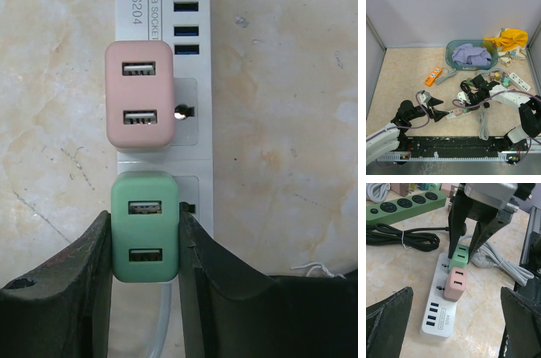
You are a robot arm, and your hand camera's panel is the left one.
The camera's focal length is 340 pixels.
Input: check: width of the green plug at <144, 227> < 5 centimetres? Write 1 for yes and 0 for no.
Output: 1
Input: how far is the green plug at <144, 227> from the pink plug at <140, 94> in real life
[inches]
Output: Around 1.9 inches.
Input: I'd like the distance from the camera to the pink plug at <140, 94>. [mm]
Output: 123 millimetres, roughly.
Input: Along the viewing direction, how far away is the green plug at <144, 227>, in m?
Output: Maybe 0.124 metres.
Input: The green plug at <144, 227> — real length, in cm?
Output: That's around 4.1 centimetres.
